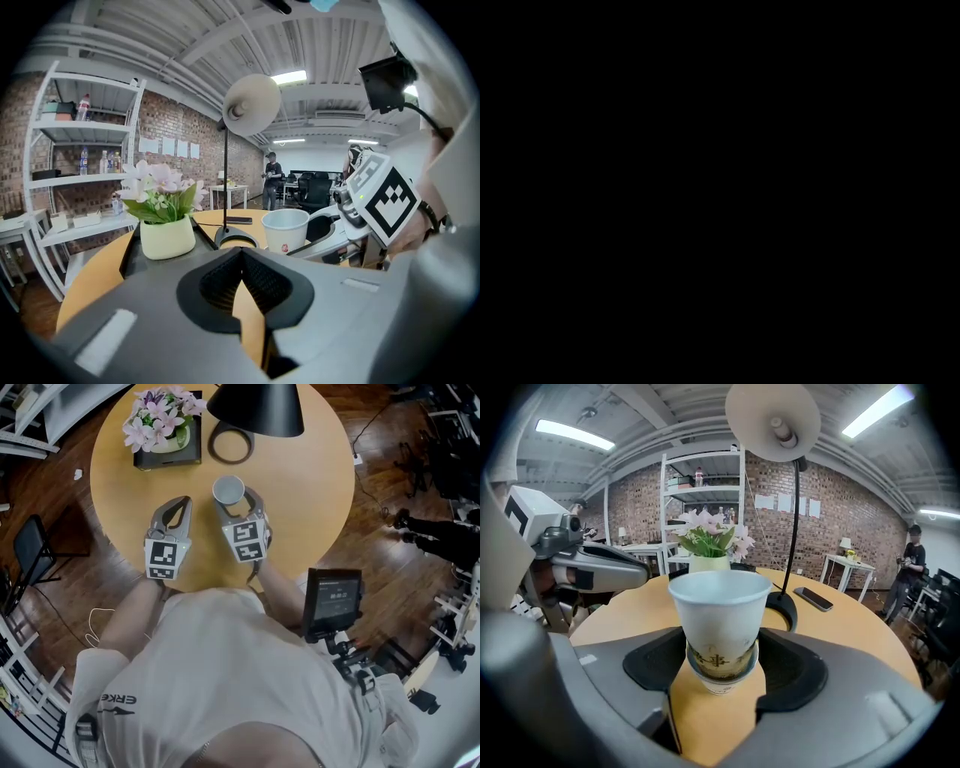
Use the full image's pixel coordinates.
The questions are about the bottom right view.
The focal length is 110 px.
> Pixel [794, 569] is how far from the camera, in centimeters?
178.6cm
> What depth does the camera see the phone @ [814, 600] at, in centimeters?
32.4cm
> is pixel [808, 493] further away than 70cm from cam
Yes
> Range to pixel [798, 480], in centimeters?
20.6cm
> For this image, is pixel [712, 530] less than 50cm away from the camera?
Yes
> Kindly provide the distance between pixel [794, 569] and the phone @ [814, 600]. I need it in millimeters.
1752mm
